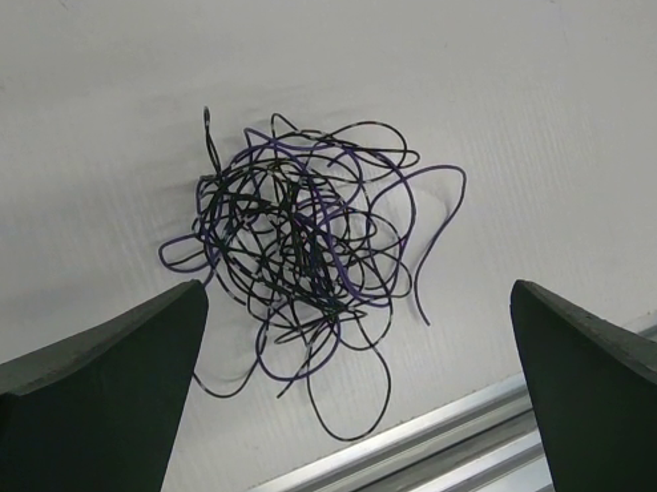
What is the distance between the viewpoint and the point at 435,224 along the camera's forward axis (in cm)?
30.4

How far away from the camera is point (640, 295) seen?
34.7 cm

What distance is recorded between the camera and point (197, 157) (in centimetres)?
26.8

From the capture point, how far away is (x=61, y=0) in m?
0.250

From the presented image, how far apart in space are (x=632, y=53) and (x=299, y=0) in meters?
0.232

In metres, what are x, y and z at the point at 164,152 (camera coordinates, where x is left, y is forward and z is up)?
(0.082, 0.264, 0.047)

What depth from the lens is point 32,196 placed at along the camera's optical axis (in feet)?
0.821

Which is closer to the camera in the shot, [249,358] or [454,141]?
[249,358]

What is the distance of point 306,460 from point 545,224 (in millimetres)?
203

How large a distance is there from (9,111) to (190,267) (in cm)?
10.9

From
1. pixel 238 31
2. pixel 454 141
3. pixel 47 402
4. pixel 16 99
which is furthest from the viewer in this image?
pixel 454 141

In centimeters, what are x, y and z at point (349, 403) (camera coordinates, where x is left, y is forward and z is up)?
(-1.2, 29.4, -8.8)

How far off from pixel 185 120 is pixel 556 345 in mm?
214

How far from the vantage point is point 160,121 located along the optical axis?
263mm

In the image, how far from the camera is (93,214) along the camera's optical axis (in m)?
0.257

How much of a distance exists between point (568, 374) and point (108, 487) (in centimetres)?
9.2

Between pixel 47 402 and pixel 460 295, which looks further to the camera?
pixel 460 295

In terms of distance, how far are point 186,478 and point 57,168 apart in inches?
6.54

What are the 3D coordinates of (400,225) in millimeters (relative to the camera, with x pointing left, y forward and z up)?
(-42, 298, 12)

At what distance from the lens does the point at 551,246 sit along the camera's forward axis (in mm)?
326

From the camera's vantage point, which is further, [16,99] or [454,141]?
[454,141]

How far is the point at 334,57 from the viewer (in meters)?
0.285

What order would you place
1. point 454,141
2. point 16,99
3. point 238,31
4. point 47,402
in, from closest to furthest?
1. point 47,402
2. point 16,99
3. point 238,31
4. point 454,141
